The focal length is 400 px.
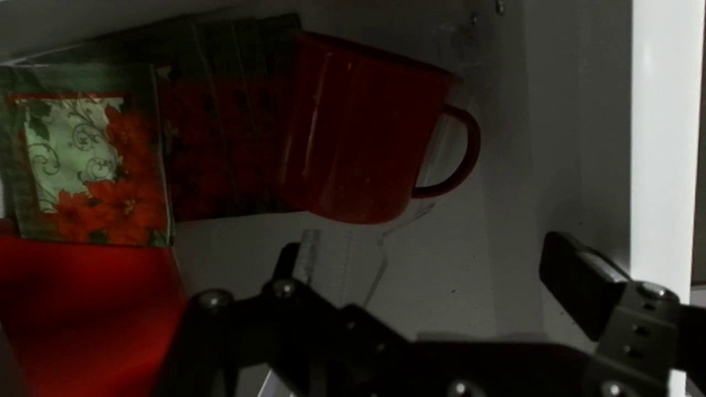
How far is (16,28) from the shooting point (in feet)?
0.86

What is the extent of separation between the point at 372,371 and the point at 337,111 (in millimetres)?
135

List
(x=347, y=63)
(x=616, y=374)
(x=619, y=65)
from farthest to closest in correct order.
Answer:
(x=347, y=63)
(x=619, y=65)
(x=616, y=374)

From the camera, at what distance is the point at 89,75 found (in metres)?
0.27

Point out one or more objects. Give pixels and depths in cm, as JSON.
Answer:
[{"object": "red mug", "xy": [367, 132], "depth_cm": 19.3}, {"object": "drawer wall", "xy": [664, 138], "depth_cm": 11.3}]

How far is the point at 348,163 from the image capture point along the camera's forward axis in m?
0.20

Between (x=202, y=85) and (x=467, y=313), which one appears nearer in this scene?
(x=202, y=85)

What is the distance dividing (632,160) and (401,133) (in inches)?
3.96

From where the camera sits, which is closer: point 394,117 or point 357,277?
point 394,117

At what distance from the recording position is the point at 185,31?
25.4 centimetres

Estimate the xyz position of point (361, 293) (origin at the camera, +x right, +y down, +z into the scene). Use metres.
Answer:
(0.005, 0.070, 0.301)

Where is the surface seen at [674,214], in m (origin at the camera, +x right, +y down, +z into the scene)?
(0.094, 0.004, 0.119)

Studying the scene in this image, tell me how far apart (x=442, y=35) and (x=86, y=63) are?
0.749 feet

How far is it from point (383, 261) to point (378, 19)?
16.0cm

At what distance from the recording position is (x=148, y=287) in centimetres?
30.9

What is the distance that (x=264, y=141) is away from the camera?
0.888ft

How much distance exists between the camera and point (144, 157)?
0.28 meters

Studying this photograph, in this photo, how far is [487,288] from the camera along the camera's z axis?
28.1 cm
